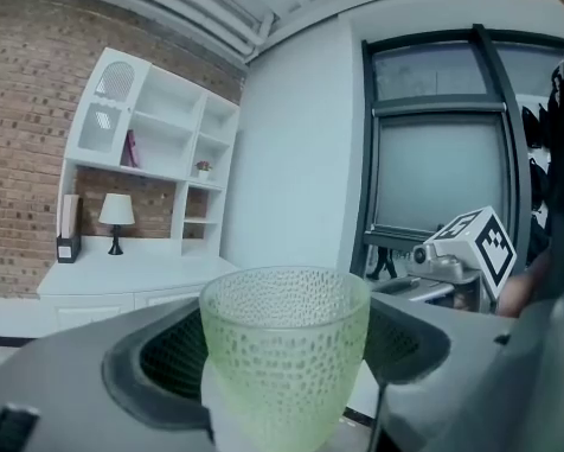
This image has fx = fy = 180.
pixel (179,221) observed depth: 105.5 cm.
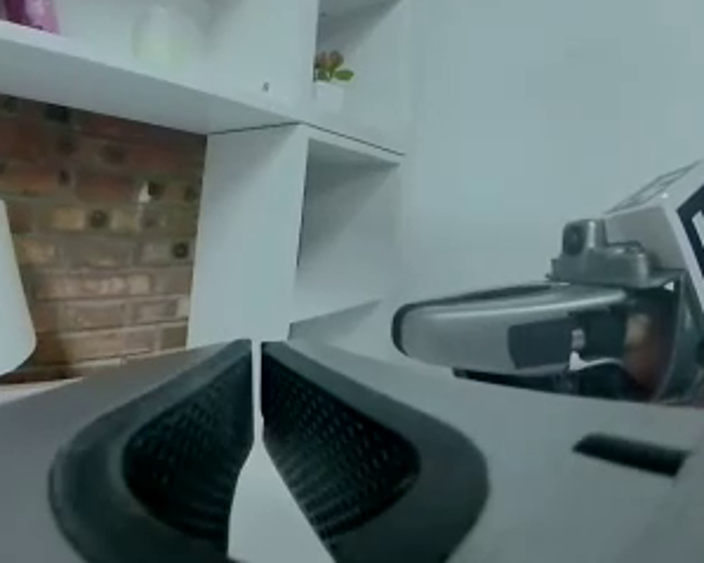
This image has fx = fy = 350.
pixel (279,20) observed depth: 38.6 cm.
